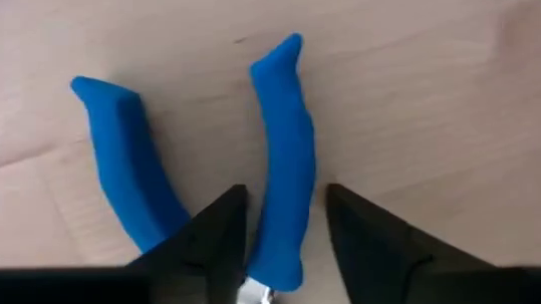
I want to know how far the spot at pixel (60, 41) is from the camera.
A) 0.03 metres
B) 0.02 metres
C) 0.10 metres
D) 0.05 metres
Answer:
C
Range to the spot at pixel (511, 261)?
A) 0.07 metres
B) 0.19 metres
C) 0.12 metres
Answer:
C
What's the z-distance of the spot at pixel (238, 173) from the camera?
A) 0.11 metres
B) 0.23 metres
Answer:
A
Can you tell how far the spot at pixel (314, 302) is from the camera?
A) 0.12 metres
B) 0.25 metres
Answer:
A
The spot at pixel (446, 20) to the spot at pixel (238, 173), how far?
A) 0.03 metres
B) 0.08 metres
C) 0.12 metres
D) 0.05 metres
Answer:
B
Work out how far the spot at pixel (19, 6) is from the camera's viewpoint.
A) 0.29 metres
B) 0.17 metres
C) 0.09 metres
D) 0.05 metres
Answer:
C
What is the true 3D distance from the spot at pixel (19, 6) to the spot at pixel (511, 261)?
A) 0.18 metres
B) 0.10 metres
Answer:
A
